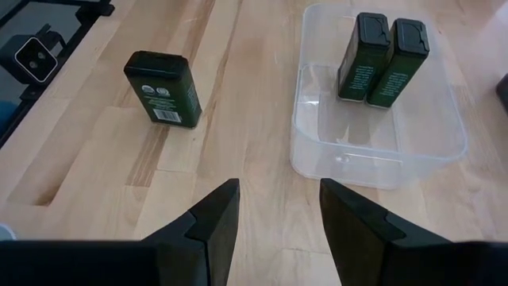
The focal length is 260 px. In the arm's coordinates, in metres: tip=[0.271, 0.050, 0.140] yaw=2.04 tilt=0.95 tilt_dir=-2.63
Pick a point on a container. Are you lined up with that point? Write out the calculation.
Container: at (367, 151)
Going straight down, the gripper lands at: (274, 255)
Offset right in the picture ≈ 0.078 m
Offset up in the picture ≈ 0.067 m
Picture right, in the arm's axes = (cos(yaw), sin(yaw)) = (cos(2.04), sin(2.04)) = (-0.452, 0.892)
Picture up, in the arm's axes = (-sin(yaw), cos(yaw)) = (-0.892, -0.452)
Move = offset right · picture right + offset up · picture up = 0.078 · (-0.452, 0.892) + 0.067 · (-0.892, -0.452) = (-0.095, 0.039) m
New position = tip + move = (0.271, 0.050) + (-0.095, 0.039) = (0.176, 0.089) m
Length of the move = √((-0.095)² + 0.039²) = 0.103 m
Lined up (within 0.02 m)? 0.103 ≥ 0.02, so no
